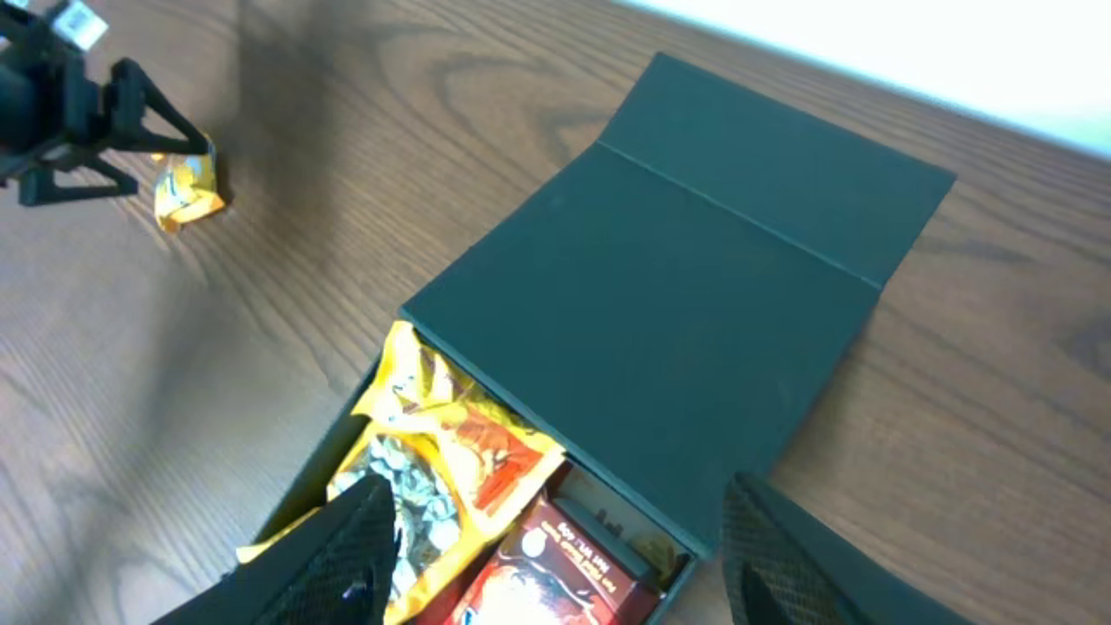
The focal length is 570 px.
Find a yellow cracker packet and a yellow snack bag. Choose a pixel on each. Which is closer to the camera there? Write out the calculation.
Yellow cracker packet: at (186, 198), depth ≈ 48.1 cm
Yellow snack bag: at (441, 427), depth ≈ 29.4 cm
Depths: 29.4 < 48.1
Closer: yellow snack bag
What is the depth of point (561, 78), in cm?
41.2
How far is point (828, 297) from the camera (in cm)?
31.0
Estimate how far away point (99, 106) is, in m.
0.382
